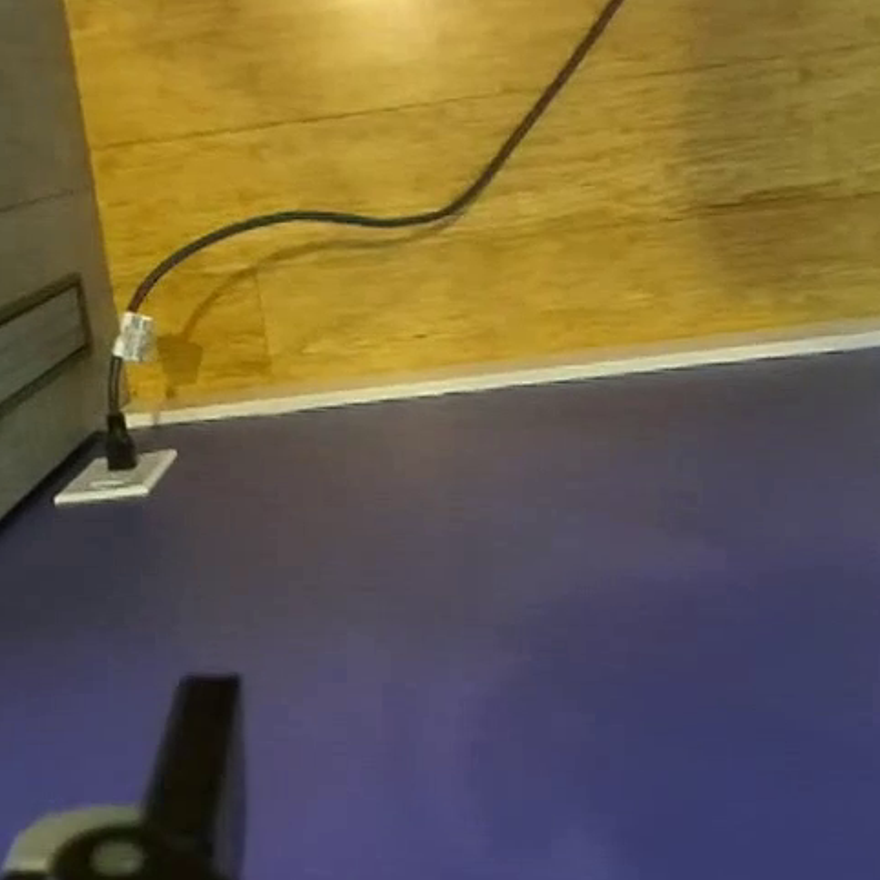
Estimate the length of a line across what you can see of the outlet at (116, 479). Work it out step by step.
Actual size ≈ 8.9 cm
Edge pixels: (62, 489), (167, 470)
Size in pixels = √((167 - 62)² + (489 - 470)²) = 107 px
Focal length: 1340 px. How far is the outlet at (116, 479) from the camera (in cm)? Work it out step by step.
Distance = focal length · actual size / size in pixels = 1340 · 8.9 / 107 = 111.5 cm
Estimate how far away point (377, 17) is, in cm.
126.3
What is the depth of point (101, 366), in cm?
130.8
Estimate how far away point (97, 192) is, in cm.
133.8
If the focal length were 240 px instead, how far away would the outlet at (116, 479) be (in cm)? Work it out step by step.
Distance = focal length · actual size / size in pixels = 240 · 8.9 / 107 = 20.0 cm
